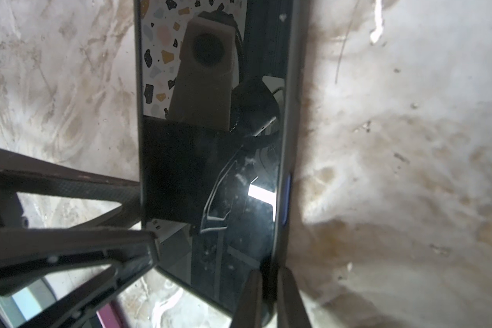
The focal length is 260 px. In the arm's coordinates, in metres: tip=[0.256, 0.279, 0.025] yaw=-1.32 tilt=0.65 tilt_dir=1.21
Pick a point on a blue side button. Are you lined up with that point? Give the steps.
Blue side button: at (286, 198)
Spot straight below the gripper: (280, 268)
Offset right in the image ~ 0.004 m
Offset up in the image ~ 0.028 m
Image right, in the arm's axes = (cos(yaw), sin(yaw)) = (cos(-1.32), sin(-1.32)) = (0.248, -0.969)
Image up, in the arm's axes = (-sin(yaw), cos(yaw)) = (0.969, 0.248)
Move = offset right * image right + offset up * image up = 0.004 * (0.248, -0.969) + 0.028 * (0.969, 0.248) = (0.028, 0.003) m
Goal = tip + move = (0.256, 0.279) + (0.028, 0.003) = (0.284, 0.282) m
Length of the move = sqrt(0.028**2 + 0.003**2) = 0.028 m
Lined up (within 0.02 m)? 0.028 >= 0.02, so no
